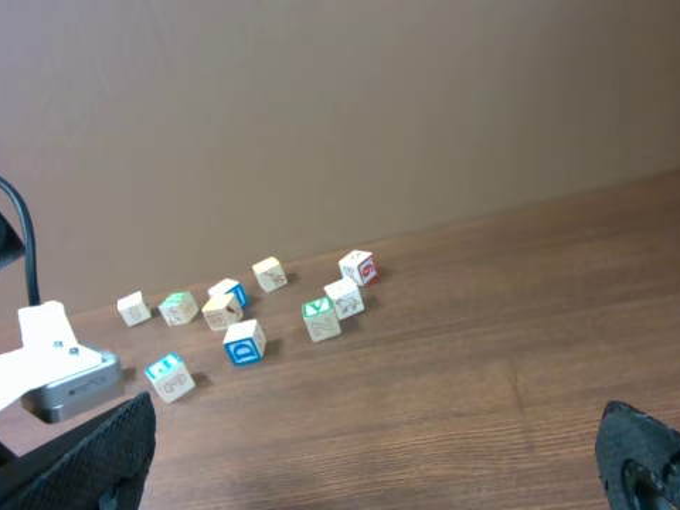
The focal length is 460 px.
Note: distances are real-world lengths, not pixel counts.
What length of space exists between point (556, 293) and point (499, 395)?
0.136 m

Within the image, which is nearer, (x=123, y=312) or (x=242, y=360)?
(x=242, y=360)

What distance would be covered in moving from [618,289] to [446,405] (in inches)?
7.70

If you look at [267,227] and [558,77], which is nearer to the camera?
[558,77]

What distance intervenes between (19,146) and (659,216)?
77.9cm

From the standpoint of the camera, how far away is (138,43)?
1.799 feet

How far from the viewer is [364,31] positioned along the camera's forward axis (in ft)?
1.717

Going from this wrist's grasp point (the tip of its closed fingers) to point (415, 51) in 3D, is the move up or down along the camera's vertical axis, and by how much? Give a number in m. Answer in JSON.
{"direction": "up", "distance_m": 0.272}

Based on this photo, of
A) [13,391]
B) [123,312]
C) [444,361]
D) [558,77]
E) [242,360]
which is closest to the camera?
[13,391]

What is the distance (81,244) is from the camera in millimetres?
676

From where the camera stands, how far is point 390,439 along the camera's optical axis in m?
0.322

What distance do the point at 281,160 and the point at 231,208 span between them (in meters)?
0.098

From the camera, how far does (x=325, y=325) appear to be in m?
0.457

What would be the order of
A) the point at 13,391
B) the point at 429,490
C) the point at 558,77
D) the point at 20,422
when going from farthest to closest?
the point at 558,77, the point at 20,422, the point at 429,490, the point at 13,391

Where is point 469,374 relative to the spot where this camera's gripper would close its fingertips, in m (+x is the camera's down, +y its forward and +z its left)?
(0.060, 0.260, -0.095)

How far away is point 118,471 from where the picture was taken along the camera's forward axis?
0.280ft

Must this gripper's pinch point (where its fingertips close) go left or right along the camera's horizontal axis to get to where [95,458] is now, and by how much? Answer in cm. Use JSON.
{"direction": "left", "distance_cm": 4.8}

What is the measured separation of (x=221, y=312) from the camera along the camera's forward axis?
52.9cm

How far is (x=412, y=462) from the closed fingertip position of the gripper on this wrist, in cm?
23.3

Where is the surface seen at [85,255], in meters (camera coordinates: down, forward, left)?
(0.001, 0.684, 0.361)

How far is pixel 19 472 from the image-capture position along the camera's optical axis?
6.7 centimetres

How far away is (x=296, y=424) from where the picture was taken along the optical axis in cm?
36.6

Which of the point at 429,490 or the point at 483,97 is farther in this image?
the point at 483,97

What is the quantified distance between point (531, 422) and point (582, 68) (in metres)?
0.433

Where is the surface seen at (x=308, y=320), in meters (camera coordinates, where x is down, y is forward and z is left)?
(0.065, 0.456, 0.030)

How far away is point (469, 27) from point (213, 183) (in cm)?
37.1

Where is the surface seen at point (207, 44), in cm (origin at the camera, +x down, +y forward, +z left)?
(-24.4, 54.3, 15.2)
